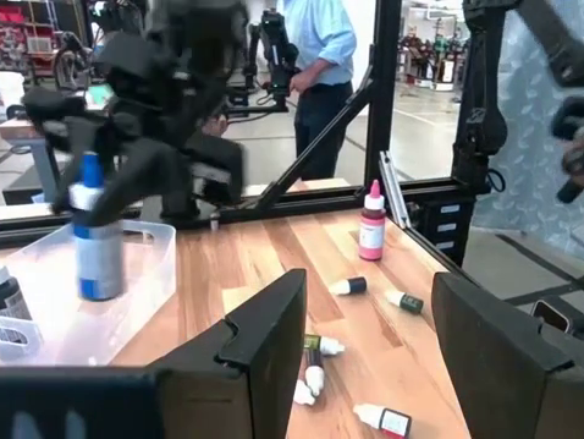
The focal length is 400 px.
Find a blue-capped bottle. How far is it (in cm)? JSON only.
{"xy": [98, 239], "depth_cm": 29.7}
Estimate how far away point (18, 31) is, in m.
3.849
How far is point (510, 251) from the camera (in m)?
2.586
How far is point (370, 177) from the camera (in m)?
0.777
